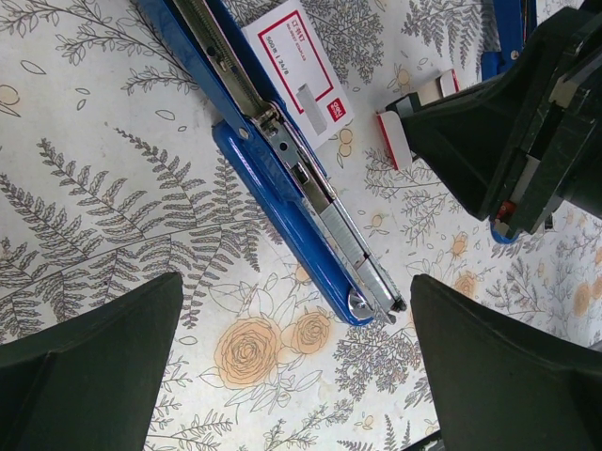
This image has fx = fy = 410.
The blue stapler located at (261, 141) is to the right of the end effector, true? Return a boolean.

false

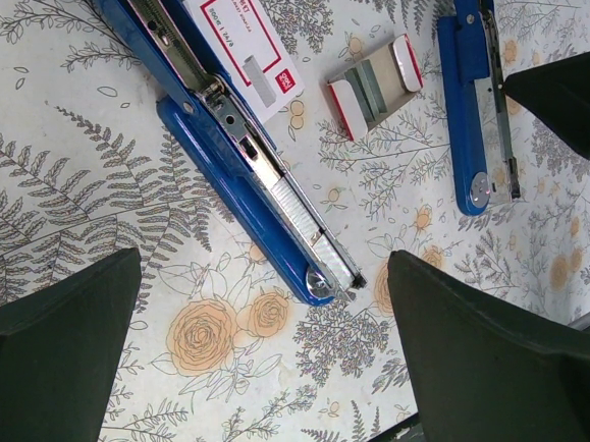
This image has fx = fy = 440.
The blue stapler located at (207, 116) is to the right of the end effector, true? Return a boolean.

false

